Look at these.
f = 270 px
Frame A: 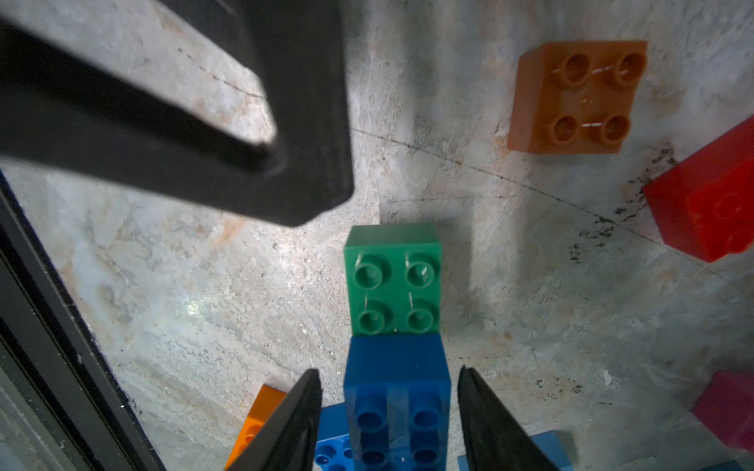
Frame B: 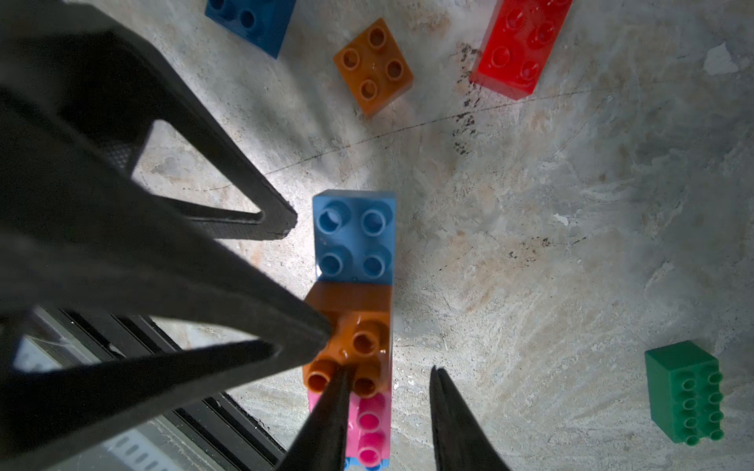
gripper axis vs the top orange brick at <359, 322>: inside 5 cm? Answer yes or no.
yes
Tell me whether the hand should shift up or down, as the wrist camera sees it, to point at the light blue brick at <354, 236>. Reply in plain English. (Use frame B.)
In the wrist camera image, pointing straight at the light blue brick at <354, 236> requires the gripper to move up.
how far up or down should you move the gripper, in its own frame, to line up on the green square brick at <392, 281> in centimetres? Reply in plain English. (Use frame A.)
Relative to where the jaws point in the wrist view, the green square brick at <392, 281> is 3.6 cm up.
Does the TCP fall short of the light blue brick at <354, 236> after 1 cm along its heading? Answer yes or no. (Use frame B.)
yes
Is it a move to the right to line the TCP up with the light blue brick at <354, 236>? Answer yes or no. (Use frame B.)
no
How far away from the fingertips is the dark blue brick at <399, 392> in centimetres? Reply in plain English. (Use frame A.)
The gap between the jaw tips and the dark blue brick at <399, 392> is about 2.0 cm.
